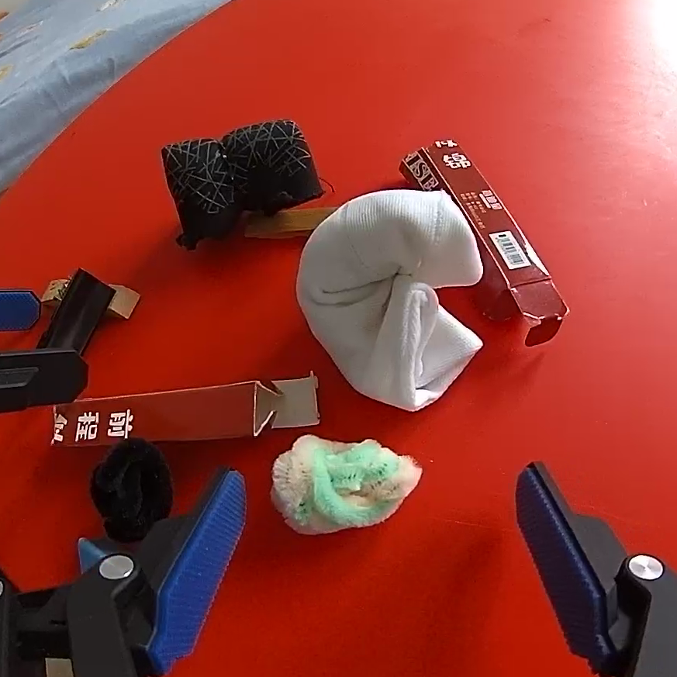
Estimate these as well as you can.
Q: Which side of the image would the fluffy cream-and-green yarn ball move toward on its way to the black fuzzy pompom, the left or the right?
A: left
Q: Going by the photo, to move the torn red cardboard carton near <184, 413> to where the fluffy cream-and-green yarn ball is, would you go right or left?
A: right
